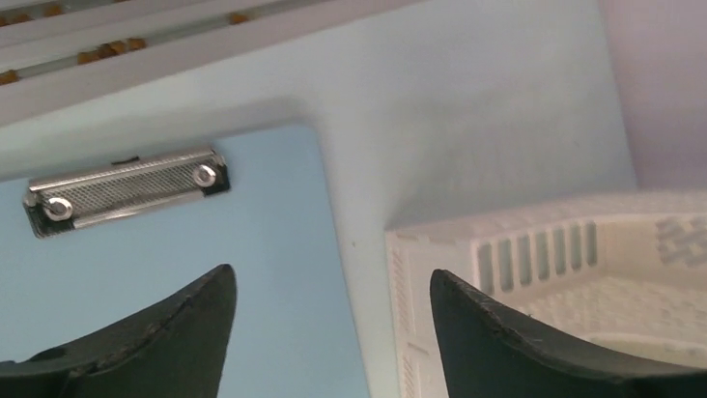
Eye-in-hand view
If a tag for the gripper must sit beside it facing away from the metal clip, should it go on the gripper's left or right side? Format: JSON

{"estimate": "right"}

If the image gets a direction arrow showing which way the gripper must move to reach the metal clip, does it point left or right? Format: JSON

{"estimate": "left"}

